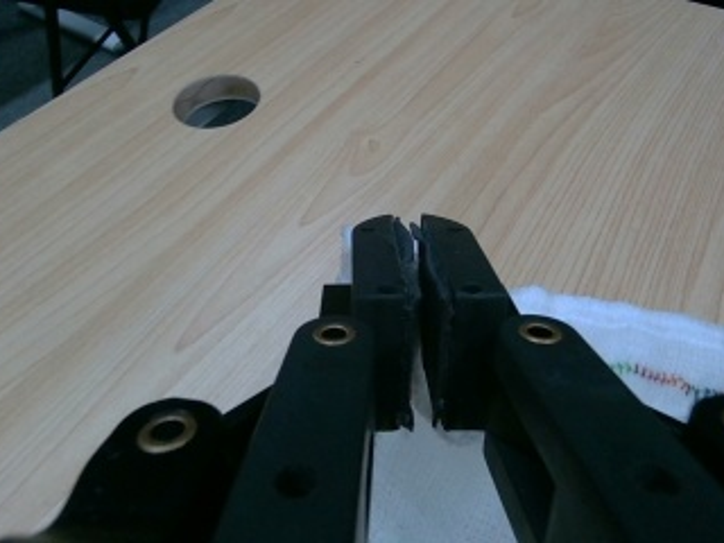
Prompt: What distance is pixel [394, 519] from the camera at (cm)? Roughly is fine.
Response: 15 cm

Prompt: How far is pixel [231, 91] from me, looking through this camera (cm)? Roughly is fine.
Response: 30 cm

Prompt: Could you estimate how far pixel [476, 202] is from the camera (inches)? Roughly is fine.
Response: 9 in

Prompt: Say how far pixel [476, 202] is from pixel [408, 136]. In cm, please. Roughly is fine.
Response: 6 cm

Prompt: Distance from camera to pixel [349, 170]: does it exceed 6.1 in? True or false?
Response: True

